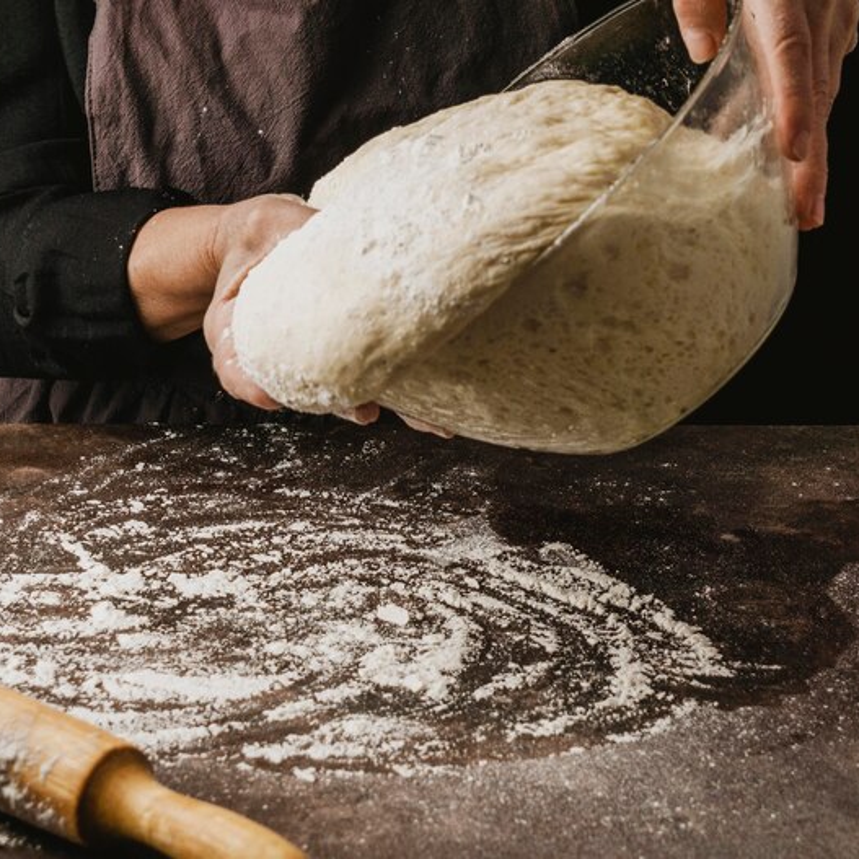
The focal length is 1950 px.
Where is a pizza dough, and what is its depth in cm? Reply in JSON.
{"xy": [483, 287], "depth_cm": 97.9}
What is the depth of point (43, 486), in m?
1.432
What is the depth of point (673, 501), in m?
1.429
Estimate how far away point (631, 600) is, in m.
1.254
